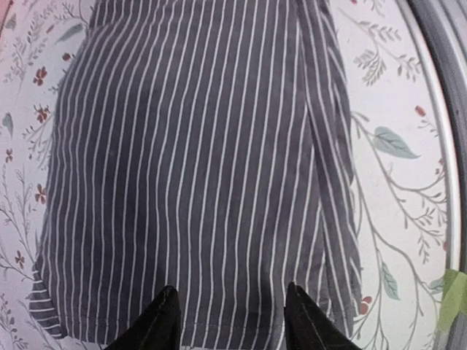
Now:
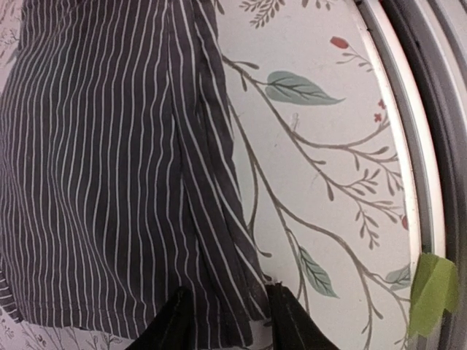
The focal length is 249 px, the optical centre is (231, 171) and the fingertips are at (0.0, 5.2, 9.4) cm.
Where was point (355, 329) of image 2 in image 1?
[405, 324]
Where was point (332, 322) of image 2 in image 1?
[392, 319]
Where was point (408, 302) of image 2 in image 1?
[439, 303]
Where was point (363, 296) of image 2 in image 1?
[414, 298]
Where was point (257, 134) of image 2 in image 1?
[365, 175]
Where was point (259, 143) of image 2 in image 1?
[366, 182]
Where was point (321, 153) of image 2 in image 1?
[403, 194]
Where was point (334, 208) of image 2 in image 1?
[407, 234]
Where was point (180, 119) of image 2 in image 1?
[323, 149]
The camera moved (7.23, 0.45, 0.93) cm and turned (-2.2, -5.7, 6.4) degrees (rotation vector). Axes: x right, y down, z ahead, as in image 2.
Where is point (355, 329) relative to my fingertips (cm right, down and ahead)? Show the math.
Match in image 1: (405, 324)
Lens distortion: too large to triangulate
Estimated depth: about 9.2 cm
Right of the camera: about 5.9 cm
Down from the camera: about 7.6 cm
From the fingertips = (right, down, depth) - fingertips = (5.9, 7.6, 9.2) - (0.0, 5.2, 9.4) = (5.9, 2.4, -0.2) cm
Would closing now pinch that exact spot? no
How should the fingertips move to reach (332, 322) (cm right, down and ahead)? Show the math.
Match in image 1: (392, 319)
Lens distortion: too large to triangulate
Estimated depth: about 9.5 cm
Right of the camera: about 4.7 cm
Down from the camera: about 7.1 cm
From the fingertips = (right, down, depth) - fingertips = (4.7, 7.1, 9.5) - (0.0, 5.2, 9.4) = (4.7, 1.9, 0.1) cm
Would closing now pinch that exact spot? maybe
